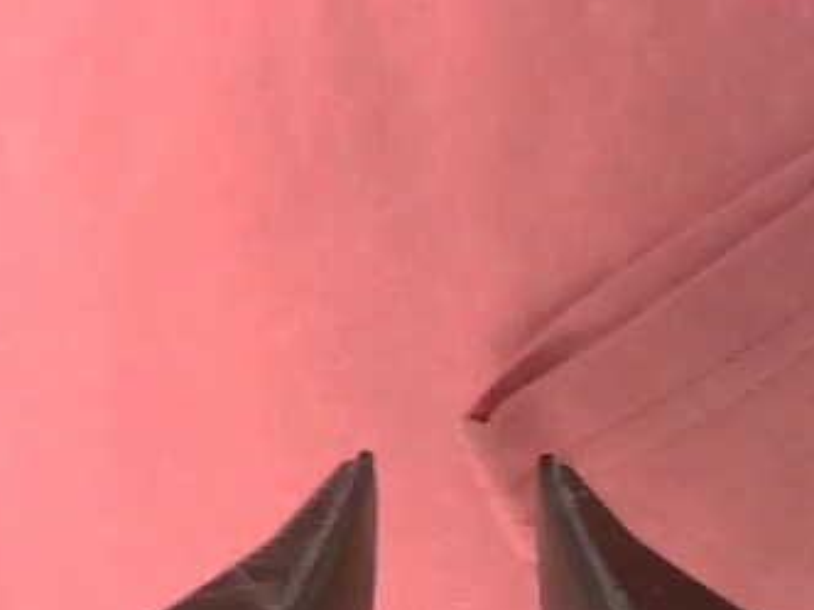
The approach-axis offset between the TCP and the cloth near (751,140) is 5 cm.
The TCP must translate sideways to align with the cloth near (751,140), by 5 cm to the right.
